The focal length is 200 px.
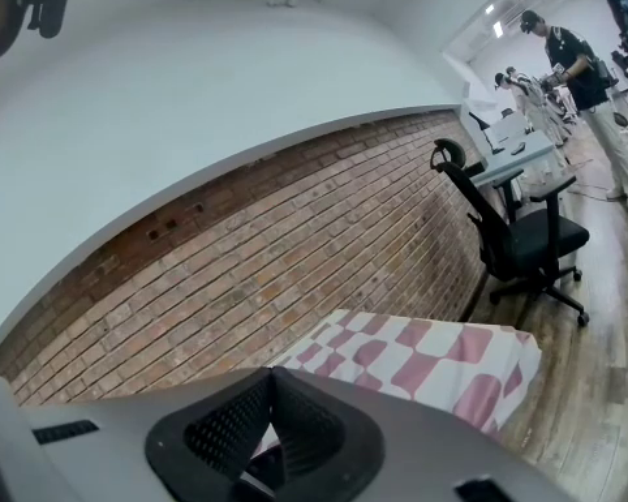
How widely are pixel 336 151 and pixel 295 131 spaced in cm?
31.0

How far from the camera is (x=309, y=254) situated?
780 millimetres

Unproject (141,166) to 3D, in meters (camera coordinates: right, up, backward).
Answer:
(-0.527, 0.288, -0.459)

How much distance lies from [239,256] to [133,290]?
1.303 ft

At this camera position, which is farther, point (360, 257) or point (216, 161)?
point (360, 257)

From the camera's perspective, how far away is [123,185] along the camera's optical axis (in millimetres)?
425

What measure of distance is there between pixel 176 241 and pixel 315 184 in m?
0.617

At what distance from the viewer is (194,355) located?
528 mm

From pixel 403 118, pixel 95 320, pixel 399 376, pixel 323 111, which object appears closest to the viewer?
pixel 399 376

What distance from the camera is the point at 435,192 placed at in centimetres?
127.0

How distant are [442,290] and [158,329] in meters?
1.423

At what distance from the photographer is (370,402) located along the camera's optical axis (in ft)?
0.203

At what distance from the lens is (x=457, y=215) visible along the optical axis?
1.348 metres

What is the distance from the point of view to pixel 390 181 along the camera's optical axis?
1078 millimetres

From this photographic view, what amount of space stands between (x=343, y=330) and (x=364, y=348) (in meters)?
0.139

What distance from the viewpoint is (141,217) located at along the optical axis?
50.1cm

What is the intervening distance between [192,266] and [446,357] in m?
0.729

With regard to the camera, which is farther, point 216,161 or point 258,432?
point 216,161

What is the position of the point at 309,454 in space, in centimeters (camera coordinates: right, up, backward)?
(0.2, -7.9, -5.5)

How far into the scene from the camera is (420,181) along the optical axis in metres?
1.211

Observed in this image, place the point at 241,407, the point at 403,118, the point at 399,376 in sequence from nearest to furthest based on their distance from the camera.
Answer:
the point at 241,407 → the point at 399,376 → the point at 403,118

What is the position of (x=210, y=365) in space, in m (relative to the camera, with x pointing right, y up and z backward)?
(-0.344, -0.391, -0.542)

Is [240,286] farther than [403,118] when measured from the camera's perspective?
No
